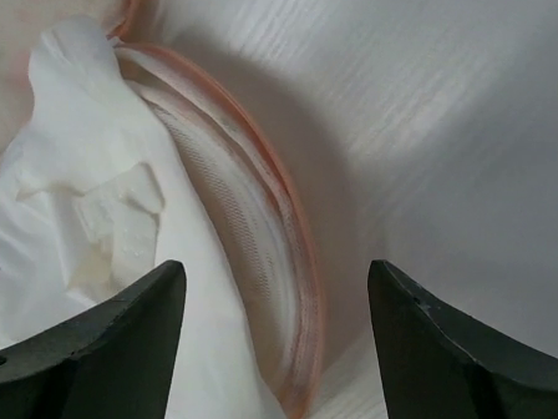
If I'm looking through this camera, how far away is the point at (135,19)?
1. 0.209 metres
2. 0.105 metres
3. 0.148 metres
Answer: 1.
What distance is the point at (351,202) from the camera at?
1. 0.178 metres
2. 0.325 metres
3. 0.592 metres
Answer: 1.
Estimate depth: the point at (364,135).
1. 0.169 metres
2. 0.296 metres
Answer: 1.
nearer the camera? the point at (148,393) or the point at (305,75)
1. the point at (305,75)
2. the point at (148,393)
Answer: 2.
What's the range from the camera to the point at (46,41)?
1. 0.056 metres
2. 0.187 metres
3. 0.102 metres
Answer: 2.
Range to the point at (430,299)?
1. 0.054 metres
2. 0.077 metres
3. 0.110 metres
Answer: 3.
